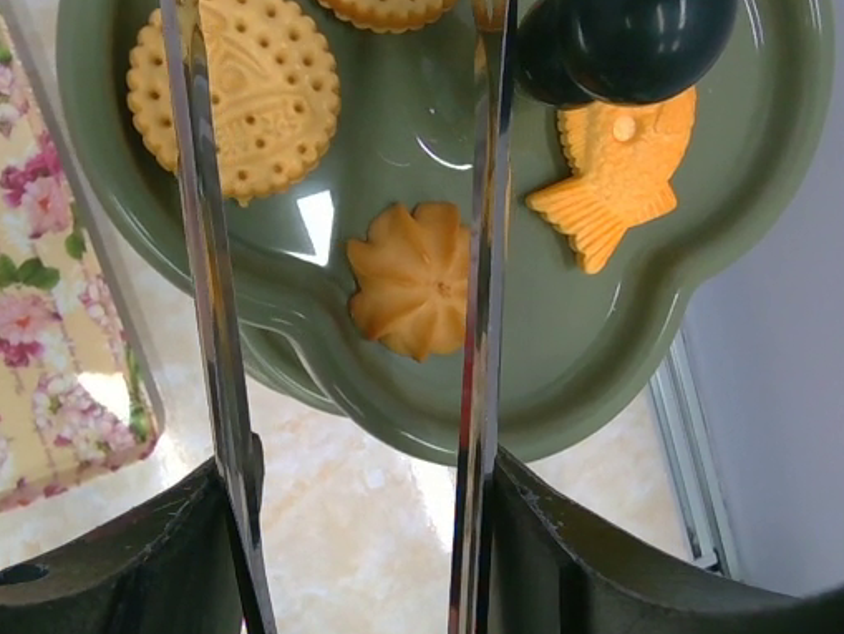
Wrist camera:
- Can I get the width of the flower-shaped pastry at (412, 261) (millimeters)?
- about 28 mm
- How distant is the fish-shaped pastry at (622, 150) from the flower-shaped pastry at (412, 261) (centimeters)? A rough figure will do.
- about 6 cm
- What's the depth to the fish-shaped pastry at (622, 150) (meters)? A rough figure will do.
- about 0.17 m
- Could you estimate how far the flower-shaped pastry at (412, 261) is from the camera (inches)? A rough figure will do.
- about 7 in
